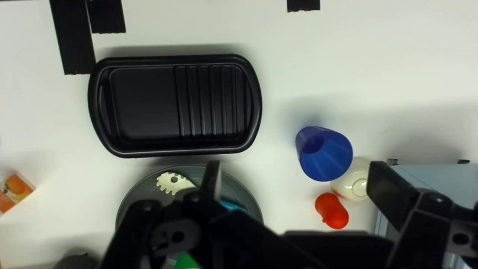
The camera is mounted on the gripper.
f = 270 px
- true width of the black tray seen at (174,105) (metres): 0.149
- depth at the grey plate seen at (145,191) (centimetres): 46.3
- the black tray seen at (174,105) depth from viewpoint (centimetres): 43.6
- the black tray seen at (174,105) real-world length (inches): 10.1
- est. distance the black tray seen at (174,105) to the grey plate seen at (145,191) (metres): 0.156
